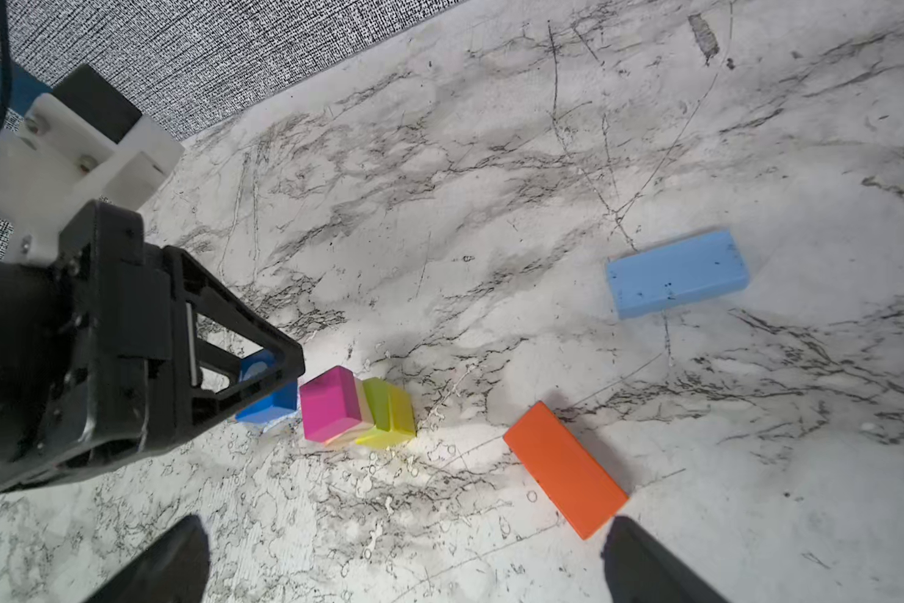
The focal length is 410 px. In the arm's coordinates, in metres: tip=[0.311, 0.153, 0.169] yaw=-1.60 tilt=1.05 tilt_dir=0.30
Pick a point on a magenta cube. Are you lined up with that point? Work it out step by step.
Magenta cube: at (332, 412)
Where the gripper would land if lowered vertically: (549, 541)
Gap right in the picture ≈ -0.089 m
Gap up in the picture ≈ 0.058 m
Picture right, in the arm's axes = (cos(yaw), sin(yaw)) = (cos(-1.60), sin(-1.60)) = (-0.029, -1.000)
Picture up, in the arm's axes = (-sin(yaw), cos(yaw)) = (1.000, -0.029)
Move = gap right * picture right + gap up * picture up = -0.089 * (-0.029, -1.000) + 0.058 * (1.000, -0.029) = (0.061, 0.087) m
Target = tip + move = (0.311, 0.153) + (0.061, 0.087) = (0.372, 0.240) m
Length of the move = sqrt(0.061^2 + 0.087^2) = 0.106 m
Lined up (within 0.02 m)? 0.106 >= 0.02, so no
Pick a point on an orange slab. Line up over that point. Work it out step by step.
Orange slab: at (585, 493)
Where the gripper would land if lowered vertically: (549, 541)
Gap right in the picture ≈ 0.023 m
Gap up in the picture ≈ 0.020 m
Picture right, in the arm's axes = (cos(yaw), sin(yaw)) = (cos(-1.60), sin(-1.60)) = (-0.029, -1.000)
Picture up, in the arm's axes = (-sin(yaw), cos(yaw)) = (1.000, -0.029)
Move = gap right * picture right + gap up * picture up = 0.023 * (-0.029, -1.000) + 0.020 * (1.000, -0.029) = (0.019, -0.024) m
Target = tip + move = (0.311, 0.153) + (0.019, -0.024) = (0.330, 0.129) m
Length of the move = sqrt(0.019^2 + (-0.024)^2) = 0.031 m
Lined up before moving (within 0.02 m)? 0.031 >= 0.02, so no
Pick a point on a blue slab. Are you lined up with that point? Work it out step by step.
Blue slab: at (694, 269)
Where the gripper would land if lowered vertically: (549, 541)
Gap right in the picture ≈ 0.098 m
Gap up in the picture ≈ 0.116 m
Picture right, in the arm's axes = (cos(yaw), sin(yaw)) = (cos(-1.60), sin(-1.60)) = (-0.029, -1.000)
Picture up, in the arm's axes = (-sin(yaw), cos(yaw)) = (1.000, -0.029)
Move = gap right * picture right + gap up * picture up = 0.098 * (-0.029, -1.000) + 0.116 * (1.000, -0.029) = (0.113, -0.101) m
Target = tip + move = (0.311, 0.153) + (0.113, -0.101) = (0.424, 0.052) m
Length of the move = sqrt(0.113^2 + (-0.101)^2) = 0.152 m
Lined up (within 0.02 m)? 0.152 >= 0.02, so no
